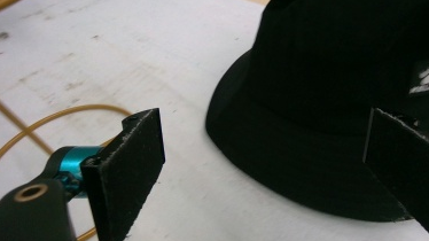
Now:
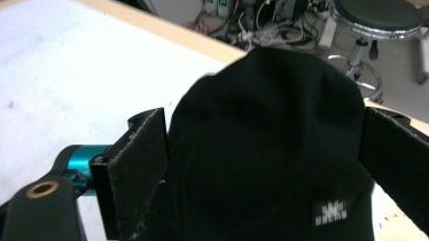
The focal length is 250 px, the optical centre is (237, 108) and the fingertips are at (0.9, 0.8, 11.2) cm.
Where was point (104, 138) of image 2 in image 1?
[180, 62]
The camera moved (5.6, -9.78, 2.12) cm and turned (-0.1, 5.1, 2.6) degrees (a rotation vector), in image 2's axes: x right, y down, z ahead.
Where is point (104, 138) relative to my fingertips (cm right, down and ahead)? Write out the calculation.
In image 1: (180, 62)
Lens distortion: small
Corrected for the turn = (180, 62) rotated by (0.1, -5.1, -2.6) degrees = (154, 64)
Shift in y = 64 - 138 = -74 px
Pixels from centre = 64 - 108 = -44 px
Depth = (focal length * move down - pixels from centre * move ahead) / shift = (250 * (-9.78) - (-44) * 2.12) / (-74) = (-2445 - (-93.28)) / (-74) = -2351.72 / (-74) = 31.8 cm
Right of the camera = (x - centre x) * depth / focal length = (104 - 237) * 31.8 / 250 = -16.9 cm
Down from the camera = (y - centre y) * depth / focal length = (138 - 108) * 31.8 / 250 = 3.8 cm
Offset = (right, down, depth) - fingertips = (-16.9, 3.8, 31.8) - (0.9, 0.8, 11.2) = (-17.8, 3.0, 20.6) cm
Between the fingers? no
